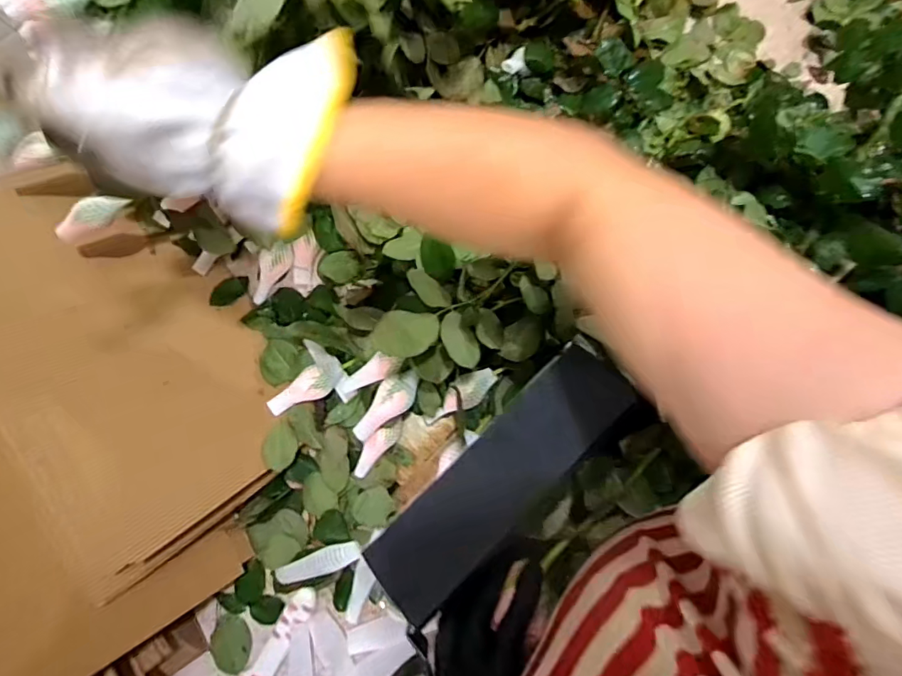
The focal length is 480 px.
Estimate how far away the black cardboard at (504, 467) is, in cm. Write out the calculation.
Edge pixels: (385, 590), (618, 369)
Real span ≈ 22.6 cm
Span in pixels = √((618 - 385)² + (590 - 369)²) = 321 px
Distance = focal length · real span / span in pixels = 480 · 22.6 / 321 = 33.8 cm
